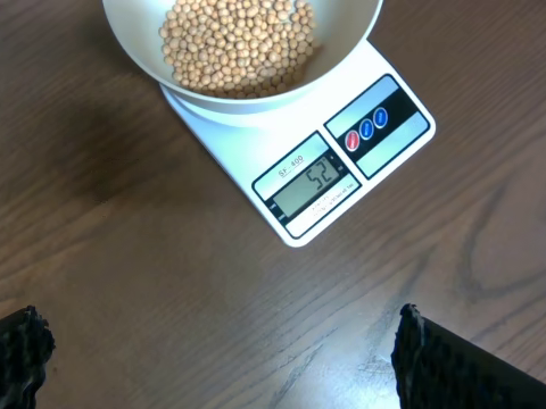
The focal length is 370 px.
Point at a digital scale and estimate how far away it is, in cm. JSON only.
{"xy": [306, 153], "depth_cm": 28.6}
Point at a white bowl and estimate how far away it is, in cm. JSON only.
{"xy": [132, 32], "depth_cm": 23.9}
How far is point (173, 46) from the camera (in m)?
0.272
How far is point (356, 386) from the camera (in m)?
0.283
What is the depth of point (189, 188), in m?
0.306
